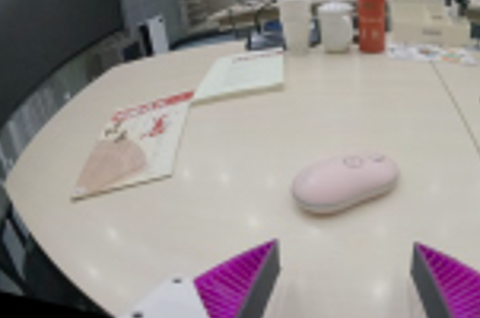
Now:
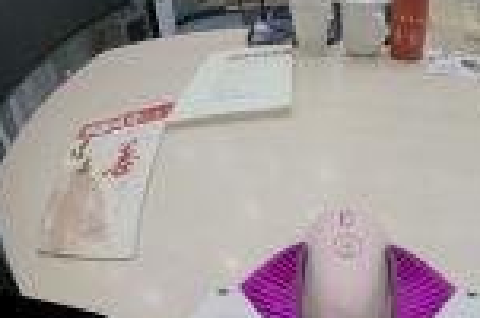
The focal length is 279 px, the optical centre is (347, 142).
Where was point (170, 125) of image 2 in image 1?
[194, 102]
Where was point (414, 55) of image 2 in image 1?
[377, 48]
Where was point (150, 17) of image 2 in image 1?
[145, 41]
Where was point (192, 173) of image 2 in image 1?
[215, 126]
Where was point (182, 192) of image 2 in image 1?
[209, 136]
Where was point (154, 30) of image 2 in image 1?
[148, 53]
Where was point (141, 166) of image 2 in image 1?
[174, 128]
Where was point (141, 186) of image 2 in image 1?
[175, 137]
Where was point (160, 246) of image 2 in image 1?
[193, 166]
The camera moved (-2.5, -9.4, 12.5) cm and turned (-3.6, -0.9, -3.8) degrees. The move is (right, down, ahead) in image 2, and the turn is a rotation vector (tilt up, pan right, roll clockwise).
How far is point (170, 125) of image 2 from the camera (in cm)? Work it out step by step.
In image 1: (194, 102)
Lens distortion: too large to triangulate
Estimated depth ≈ 32.2 cm
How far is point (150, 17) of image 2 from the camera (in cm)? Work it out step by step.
In image 1: (145, 41)
Lens distortion: too large to triangulate
Estimated depth ≈ 305.4 cm
